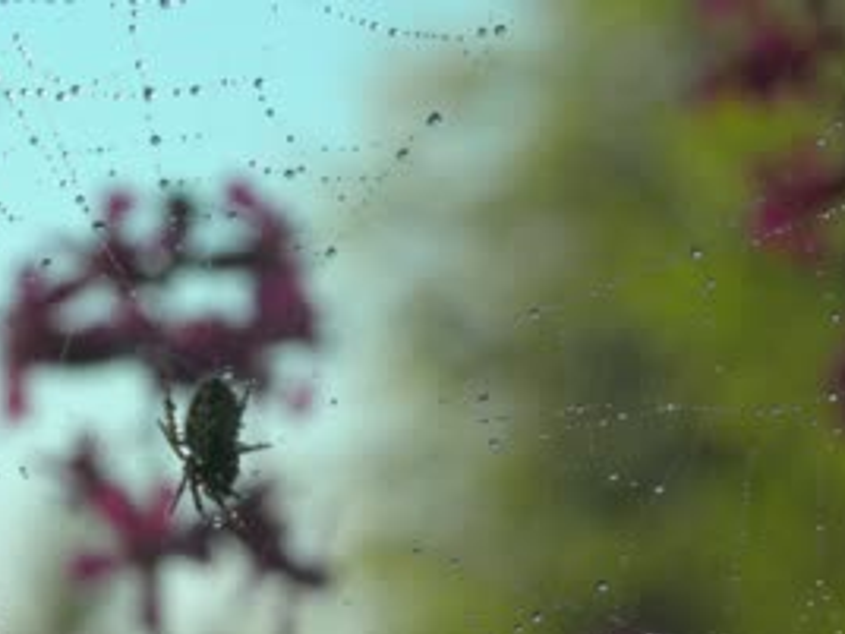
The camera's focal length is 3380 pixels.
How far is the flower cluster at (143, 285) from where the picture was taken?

41.8 cm

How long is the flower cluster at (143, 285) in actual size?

3.7 cm

